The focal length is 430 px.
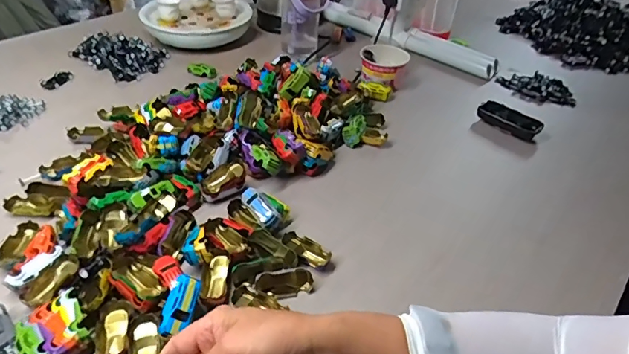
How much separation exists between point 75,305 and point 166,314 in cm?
9.4

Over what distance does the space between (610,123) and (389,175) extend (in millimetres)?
416

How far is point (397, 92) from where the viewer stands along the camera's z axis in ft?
2.789

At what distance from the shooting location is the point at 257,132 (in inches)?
26.46

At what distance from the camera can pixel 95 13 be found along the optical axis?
2.179 meters

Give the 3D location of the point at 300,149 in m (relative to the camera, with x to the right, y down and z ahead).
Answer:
(-0.021, -0.040, 0.621)

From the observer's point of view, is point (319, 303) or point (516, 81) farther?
point (516, 81)

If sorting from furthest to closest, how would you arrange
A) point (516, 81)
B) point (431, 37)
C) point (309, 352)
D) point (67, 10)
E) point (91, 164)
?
point (67, 10)
point (431, 37)
point (516, 81)
point (91, 164)
point (309, 352)

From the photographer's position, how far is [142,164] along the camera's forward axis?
600mm

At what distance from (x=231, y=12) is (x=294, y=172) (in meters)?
0.538

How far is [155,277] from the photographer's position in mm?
470

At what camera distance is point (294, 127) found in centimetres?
70.0

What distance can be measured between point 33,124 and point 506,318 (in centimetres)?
76.2

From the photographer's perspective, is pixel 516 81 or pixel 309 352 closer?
pixel 309 352

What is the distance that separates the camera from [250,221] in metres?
0.574

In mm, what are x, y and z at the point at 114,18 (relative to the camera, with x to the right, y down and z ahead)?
(-452, -356, 974)

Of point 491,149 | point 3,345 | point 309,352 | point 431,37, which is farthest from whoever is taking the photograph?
point 431,37

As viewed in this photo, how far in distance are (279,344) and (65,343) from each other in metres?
0.229

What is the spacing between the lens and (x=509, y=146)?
722mm

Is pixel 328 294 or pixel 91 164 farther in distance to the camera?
pixel 91 164

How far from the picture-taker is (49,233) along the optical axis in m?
0.514

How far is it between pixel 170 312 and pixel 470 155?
0.525m

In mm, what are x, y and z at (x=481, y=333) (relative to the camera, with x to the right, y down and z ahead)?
(142, 133, 367)
